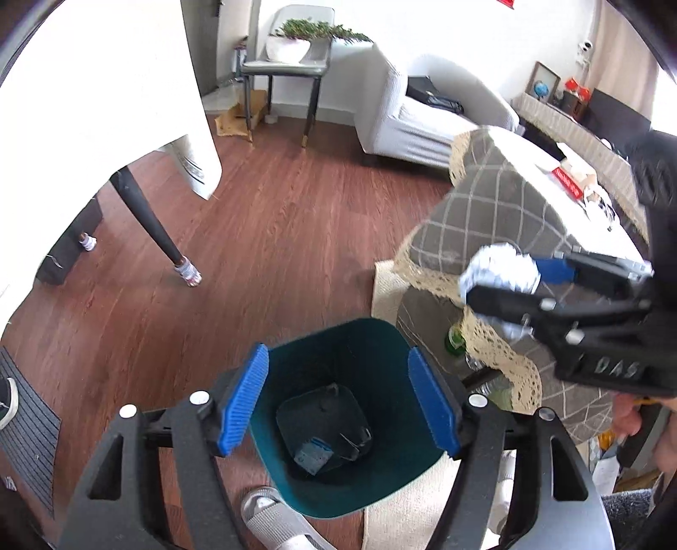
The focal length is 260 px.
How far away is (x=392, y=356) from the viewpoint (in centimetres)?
36.2

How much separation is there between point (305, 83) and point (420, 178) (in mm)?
945

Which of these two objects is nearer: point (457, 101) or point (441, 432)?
point (441, 432)

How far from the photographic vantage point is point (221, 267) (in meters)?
0.69

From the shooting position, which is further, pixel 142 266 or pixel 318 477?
pixel 142 266

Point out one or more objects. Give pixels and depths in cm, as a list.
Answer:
- small blue-and-white scrap [314, 457]: 42.9 cm
- teal bin [339, 423]: 48.8 cm

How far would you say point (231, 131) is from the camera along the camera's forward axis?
1201 mm

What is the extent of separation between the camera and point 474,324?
0.772 ft

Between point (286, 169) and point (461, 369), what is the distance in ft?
3.27

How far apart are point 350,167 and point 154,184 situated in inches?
35.49

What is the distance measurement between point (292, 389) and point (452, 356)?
33.6cm

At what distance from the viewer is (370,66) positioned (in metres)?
0.88

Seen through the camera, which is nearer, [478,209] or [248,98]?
[478,209]

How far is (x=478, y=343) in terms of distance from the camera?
22.4cm

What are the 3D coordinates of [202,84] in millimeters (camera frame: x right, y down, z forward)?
(-1238, -1808, 1643)

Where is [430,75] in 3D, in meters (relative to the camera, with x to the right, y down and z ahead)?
(0.540, -1.184, 1.078)

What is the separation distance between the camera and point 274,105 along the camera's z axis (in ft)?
4.48

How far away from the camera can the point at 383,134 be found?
0.96 metres
